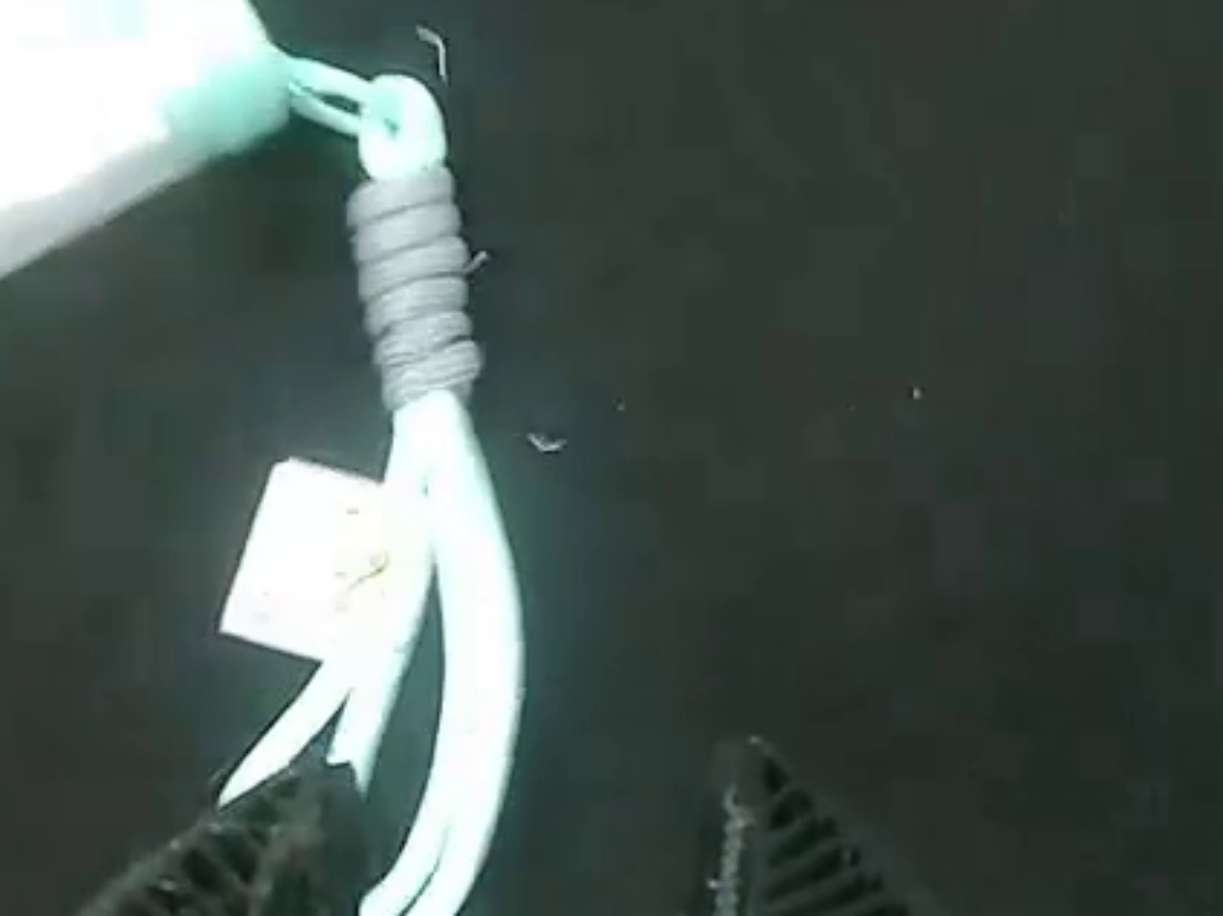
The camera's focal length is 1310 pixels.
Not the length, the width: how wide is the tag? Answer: 25 mm
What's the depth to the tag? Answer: 216 mm
